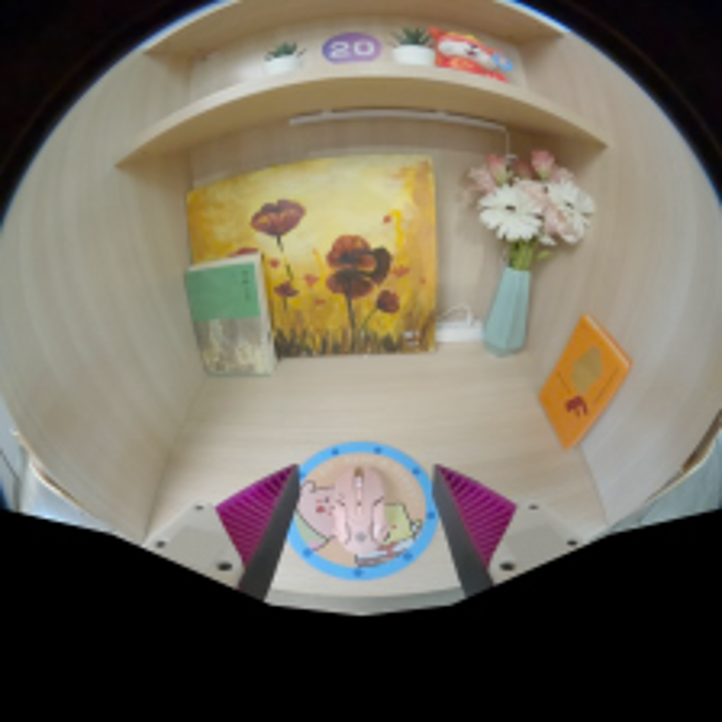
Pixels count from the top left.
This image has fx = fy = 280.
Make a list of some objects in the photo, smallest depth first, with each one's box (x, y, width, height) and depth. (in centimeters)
pink and white flower: [532, 151, 22, 29]; 29.1 cm
pink computer mouse: [332, 467, 58, 87]; 29.2 cm
pink and white flower: [516, 180, 35, 30]; 31.4 cm
orange book: [538, 316, 94, 132]; 32.0 cm
round blue mouse pad: [287, 442, 151, 138]; 33.0 cm
pink and white flower: [542, 203, 29, 42]; 33.1 cm
pink and white flower: [487, 155, 22, 32]; 34.1 cm
pink and white flower: [512, 161, 23, 19]; 34.8 cm
pink and white flower: [467, 168, 29, 29]; 38.2 cm
yellow flower painting: [187, 155, 251, 203]; 48.6 cm
green book: [184, 251, 93, 126]; 49.5 cm
blue vase: [483, 268, 49, 90]; 49.5 cm
white power strip: [435, 319, 48, 23]; 60.6 cm

